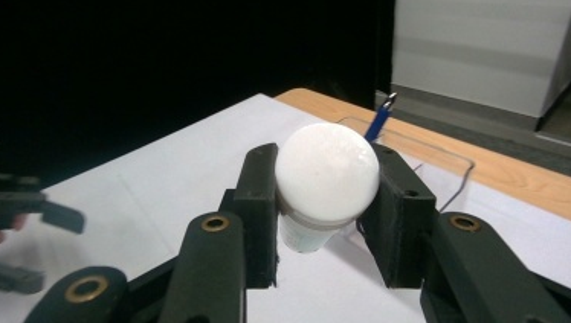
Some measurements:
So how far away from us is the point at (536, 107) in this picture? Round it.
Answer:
Approx. 141cm.
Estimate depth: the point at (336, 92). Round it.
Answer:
Approx. 157cm.
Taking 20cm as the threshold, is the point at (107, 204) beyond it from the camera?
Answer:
Yes.
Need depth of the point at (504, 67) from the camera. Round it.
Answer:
Approx. 142cm.
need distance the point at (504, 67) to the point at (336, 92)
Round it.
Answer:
Approx. 73cm.
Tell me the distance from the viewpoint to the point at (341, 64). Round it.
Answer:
Approx. 146cm.
